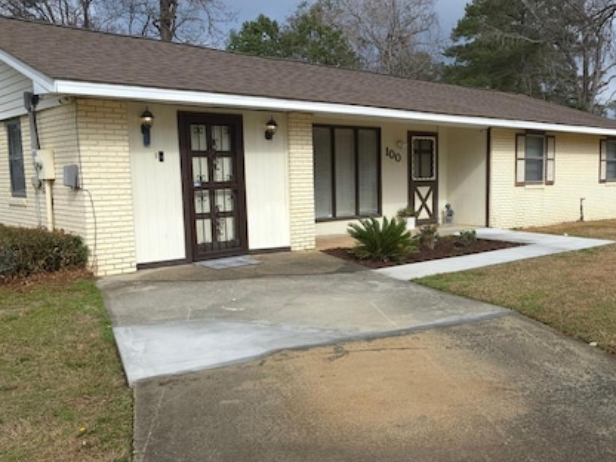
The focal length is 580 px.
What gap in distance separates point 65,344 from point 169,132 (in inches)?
166

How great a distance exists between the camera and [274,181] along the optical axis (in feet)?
30.9

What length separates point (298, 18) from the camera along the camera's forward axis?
102 ft

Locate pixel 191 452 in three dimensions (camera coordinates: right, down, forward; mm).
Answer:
(-607, 1155, 3012)

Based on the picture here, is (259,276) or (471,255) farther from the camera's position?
(471,255)

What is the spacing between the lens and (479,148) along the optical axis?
13111 mm

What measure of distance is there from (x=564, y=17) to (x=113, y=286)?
78.6 feet

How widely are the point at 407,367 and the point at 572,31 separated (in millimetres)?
25572

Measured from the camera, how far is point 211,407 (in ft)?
11.6

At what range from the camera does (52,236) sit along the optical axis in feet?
24.9

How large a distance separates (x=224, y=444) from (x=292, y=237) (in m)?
6.70

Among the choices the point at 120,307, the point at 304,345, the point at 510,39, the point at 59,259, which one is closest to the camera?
the point at 304,345

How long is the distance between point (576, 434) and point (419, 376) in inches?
43.0

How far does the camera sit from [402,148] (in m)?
12.8

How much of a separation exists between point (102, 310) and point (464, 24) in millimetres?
34032

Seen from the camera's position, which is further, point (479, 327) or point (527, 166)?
point (527, 166)

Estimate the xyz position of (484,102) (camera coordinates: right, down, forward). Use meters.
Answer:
(4.35, -3.15, 14.51)

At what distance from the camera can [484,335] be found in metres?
4.94

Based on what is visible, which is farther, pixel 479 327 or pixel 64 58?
pixel 64 58

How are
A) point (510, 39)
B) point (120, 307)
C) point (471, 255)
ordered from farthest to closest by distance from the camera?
point (510, 39), point (471, 255), point (120, 307)

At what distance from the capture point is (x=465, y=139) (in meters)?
13.4

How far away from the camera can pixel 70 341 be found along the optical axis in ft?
16.1

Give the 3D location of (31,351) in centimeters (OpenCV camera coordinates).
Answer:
(-223, 97, 465)
